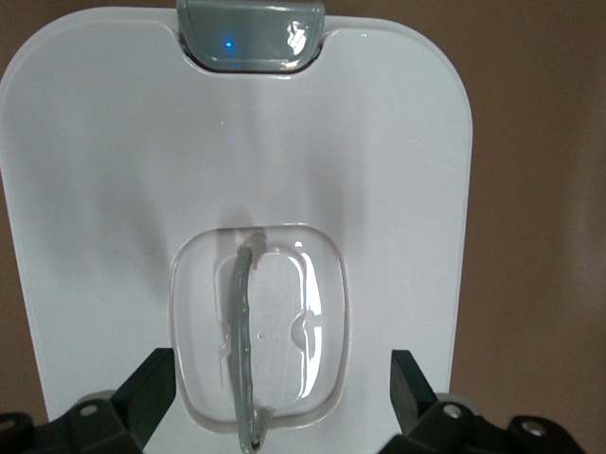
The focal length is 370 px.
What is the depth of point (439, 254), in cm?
20.4
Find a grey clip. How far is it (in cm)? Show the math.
Pixel: (232, 35)
Endpoints: (184, 36), (320, 36)
Size in the image = 320 - 184 = 136 px
Physical size ≈ 6.0 cm
Distance from the camera = focal length × physical size / size in the image = 370 × 6.0 / 136 = 16.3 cm
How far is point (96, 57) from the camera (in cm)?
15.4
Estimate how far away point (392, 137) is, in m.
0.18
